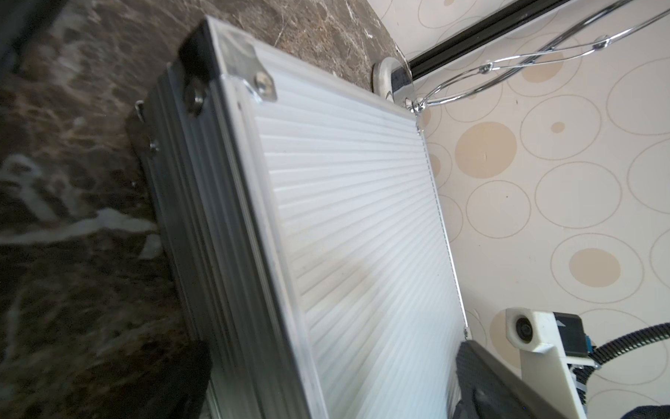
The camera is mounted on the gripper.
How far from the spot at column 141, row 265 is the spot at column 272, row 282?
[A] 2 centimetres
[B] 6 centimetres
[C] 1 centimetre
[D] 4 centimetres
[B]
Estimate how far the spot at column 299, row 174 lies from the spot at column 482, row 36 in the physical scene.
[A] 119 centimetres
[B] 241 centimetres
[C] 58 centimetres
[C]
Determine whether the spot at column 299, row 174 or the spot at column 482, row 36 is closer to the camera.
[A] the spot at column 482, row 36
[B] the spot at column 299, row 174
[B]
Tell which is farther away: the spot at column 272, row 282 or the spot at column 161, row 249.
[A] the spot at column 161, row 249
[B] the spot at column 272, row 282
[A]
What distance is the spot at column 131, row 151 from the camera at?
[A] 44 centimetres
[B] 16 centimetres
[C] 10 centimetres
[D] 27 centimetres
[C]
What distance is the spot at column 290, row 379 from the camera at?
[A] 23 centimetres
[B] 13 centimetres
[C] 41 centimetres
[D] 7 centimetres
[D]
